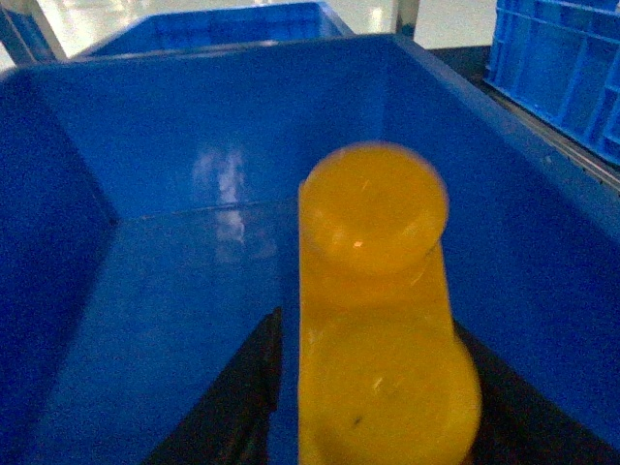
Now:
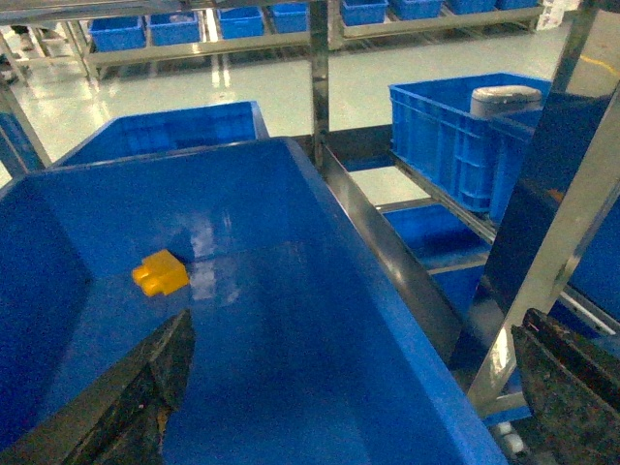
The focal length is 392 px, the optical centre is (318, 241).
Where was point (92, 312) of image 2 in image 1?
[117, 265]
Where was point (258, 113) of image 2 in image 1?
[331, 14]
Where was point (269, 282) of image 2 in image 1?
hidden
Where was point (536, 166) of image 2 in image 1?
out of view
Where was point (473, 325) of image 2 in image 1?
out of view
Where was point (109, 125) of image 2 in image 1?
[141, 23]
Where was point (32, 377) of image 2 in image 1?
[33, 359]
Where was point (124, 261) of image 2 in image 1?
[159, 198]
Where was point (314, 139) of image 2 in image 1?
hidden
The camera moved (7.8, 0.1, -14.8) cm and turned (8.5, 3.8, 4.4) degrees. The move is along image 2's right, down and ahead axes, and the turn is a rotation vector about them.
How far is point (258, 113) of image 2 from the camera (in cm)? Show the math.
In image 1: (331, 14)
Lens distortion: small
Without the rotation = (331, 14) rotated by (-8.5, -3.8, -4.4) degrees = (291, 86)
Shift in x = 291 - 258 = 33 px
Pixels from centre = 291 - 318 = -27 px
Depth = (focal length * move right - pixels from centre * move ahead) / shift = (392 * 7.8 - (-27) * (-14.8)) / 33 = (3057.6 - 399.6) / 33 = 2658 / 33 = 80.5 cm
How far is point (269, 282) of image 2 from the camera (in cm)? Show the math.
In image 1: hidden, so can't triangulate
Depth ≈ 53.4 cm
